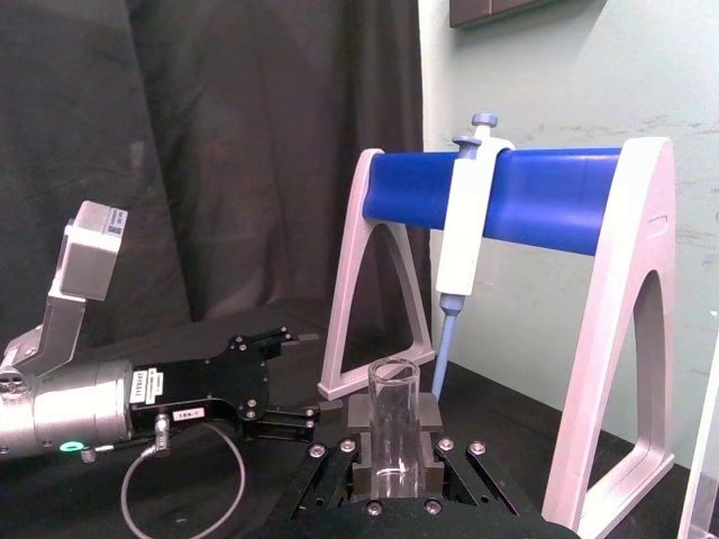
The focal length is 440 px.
depth reading for the tube at pixel [393, 393] - 0.142 m
the point at [661, 469] depth value - 0.368 m
the point at [157, 518] z distance from camera - 0.356 m
camera range to the point at [238, 233] - 0.771 m
the point at [454, 289]-the point at [428, 366] closer to camera - the point at [454, 289]
